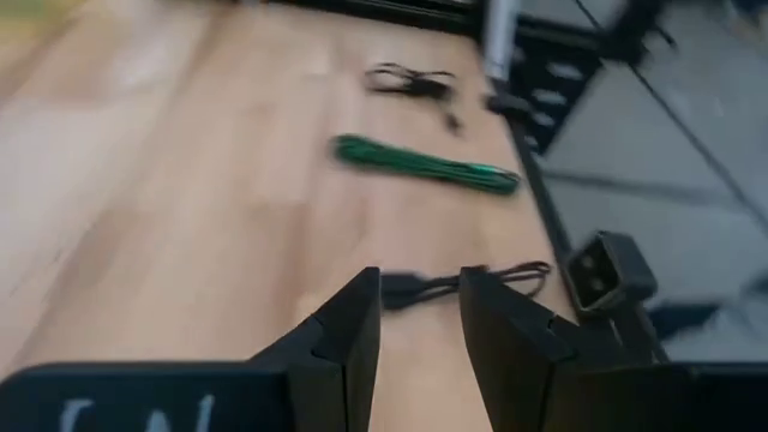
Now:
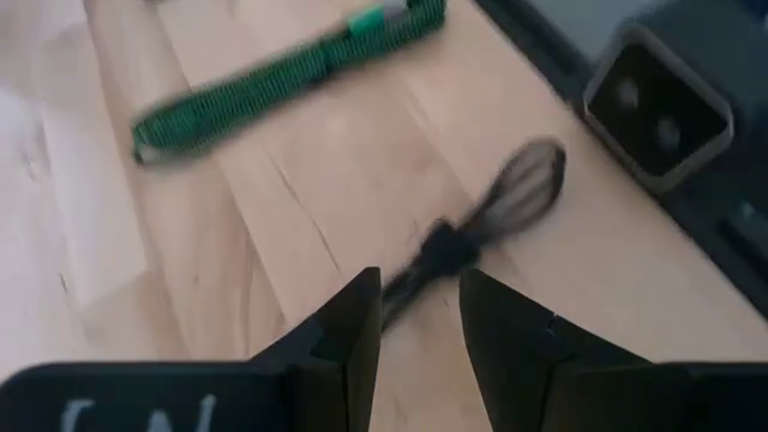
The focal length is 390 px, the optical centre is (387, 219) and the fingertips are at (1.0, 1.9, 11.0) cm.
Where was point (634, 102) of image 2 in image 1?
[589, 266]
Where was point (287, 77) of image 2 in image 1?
[427, 166]
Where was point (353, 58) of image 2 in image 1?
[463, 180]
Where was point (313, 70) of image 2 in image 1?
[442, 172]
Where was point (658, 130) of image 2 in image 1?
[594, 283]
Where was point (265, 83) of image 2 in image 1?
[413, 160]
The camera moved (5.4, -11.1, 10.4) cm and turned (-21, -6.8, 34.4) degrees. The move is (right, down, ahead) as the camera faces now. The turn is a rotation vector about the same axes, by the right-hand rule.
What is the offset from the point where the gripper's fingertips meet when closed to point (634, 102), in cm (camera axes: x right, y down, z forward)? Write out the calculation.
Match in image 1: (589, 266)
Lens distortion: small
Corrected for the turn = (589, 266) rotated by (21, 6.8, -34.4) degrees = (614, -33)
Shift in y = -33 - 102 = -135 px
Pixels from centre = -33 - 219 = -252 px
Depth = (focal length × move down - pixels from centre × move ahead) / shift = (390 × (-11.1) - (-252) × 10.4) / (-135) = (-4329 - (-2620.8)) / (-135) = -1708.2 / (-135) = 12.7 cm
Right of the camera = (x - centre x) × depth / focal length = (634 - 387) × 12.7 / 390 = 8.0 cm
Down from the camera = (y - centre y) × depth / focal length = (102 - 219) × 12.7 / 390 = -3.8 cm
Offset = (right, down, depth) - fingertips = (8.0, -3.8, 12.7) - (1.0, 1.9, 11.0) = (7.0, -5.7, 1.7) cm
Is that point where the fingertips would close? no
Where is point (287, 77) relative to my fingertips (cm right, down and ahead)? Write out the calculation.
Match in image 1: (427, 166)
Lens distortion: small
Corrected for the turn = (427, 166) rotated by (21, 6.8, -34.4) degrees = (391, -19)
Shift in x = 391 - 287 = 104 px
Pixels from centre = 391 - 387 = 4 px
Depth = (focal length × move right - pixels from centre × move ahead) / shift = (390 × 5.4 - 4 × 10.4) / 104 = (2106 - 41.6) / 104 = 2064.4 / 104 = 19.9 cm
Right of the camera = (x - centre x) × depth / focal length = (287 - 387) × 19.9 / 390 = -5.1 cm
Down from the camera = (y - centre y) × depth / focal length = (77 - 219) × 19.9 / 390 = -7.2 cm
Offset = (right, down, depth) - fingertips = (-5.1, -7.2, 19.9) - (1.0, 1.9, 11.0) = (-6.1, -9.1, 8.9) cm
Is that point where the fingertips would close? no
